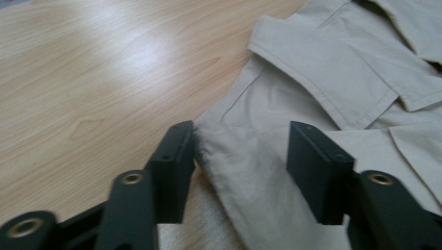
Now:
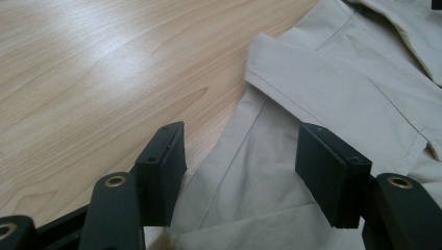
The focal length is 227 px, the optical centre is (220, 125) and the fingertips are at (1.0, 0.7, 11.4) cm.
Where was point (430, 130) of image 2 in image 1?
[401, 87]
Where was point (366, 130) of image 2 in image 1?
[342, 83]
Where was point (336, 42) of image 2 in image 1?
[331, 24]
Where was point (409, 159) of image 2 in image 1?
[379, 107]
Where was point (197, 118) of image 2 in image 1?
[210, 77]
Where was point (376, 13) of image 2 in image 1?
[371, 1]
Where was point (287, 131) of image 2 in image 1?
[280, 87]
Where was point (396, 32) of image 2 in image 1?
[386, 17]
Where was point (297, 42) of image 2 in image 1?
[297, 24]
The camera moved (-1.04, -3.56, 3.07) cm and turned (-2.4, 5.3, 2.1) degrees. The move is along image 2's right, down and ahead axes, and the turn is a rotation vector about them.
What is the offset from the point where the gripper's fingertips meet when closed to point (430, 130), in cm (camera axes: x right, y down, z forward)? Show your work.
In image 1: (401, 87)
Lens distortion: small
With the camera's turn undone = (401, 87) rotated by (2.4, -5.3, -2.1) degrees = (369, 74)
Parallax in x = 369 - 430 = -61 px
Pixels from centre = 369 - 220 = 149 px
Depth = (focal length * move right - pixels from centre * move ahead) / parallax = (227 * (-1.04) - 149 * 3.07) / (-61) = (-236.08 - 457.43) / (-61) = -693.51 / (-61) = 11.4 cm
Right of the camera = (x - centre x) * depth / focal length = (430 - 220) * 11.4 / 227 = 10.5 cm
Down from the camera = (y - centre y) * depth / focal length = (130 - 125) * 11.4 / 227 = 0.3 cm
From the fingertips = (right, down, depth) - fingertips = (10.5, 0.3, 11.4) - (1.0, 0.7, 11.4) = (9.5, -0.4, 0.0) cm
Between the fingers? no
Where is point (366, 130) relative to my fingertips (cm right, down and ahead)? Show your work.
In image 1: (342, 83)
Lens distortion: small
With the camera's turn undone = (342, 83) rotated by (2.4, -5.3, -2.1) degrees = (315, 71)
Parallax in y = 71 - 130 = -59 px
Pixels from centre = 71 - 125 = -54 px
Depth = (focal length * move down - pixels from centre * move ahead) / parallax = (227 * (-3.56) - (-54) * 3.07) / (-59) = (-808.12 - (-165.78)) / (-59) = -642.34 / (-59) = 10.9 cm
Right of the camera = (x - centre x) * depth / focal length = (366 - 220) * 10.9 / 227 = 7.0 cm
Down from the camera = (y - centre y) * depth / focal length = (130 - 125) * 10.9 / 227 = 0.2 cm
From the fingertips = (right, down, depth) - fingertips = (7.0, 0.2, 10.9) - (1.0, 0.7, 11.4) = (6.0, -0.5, -0.5) cm
Between the fingers? no
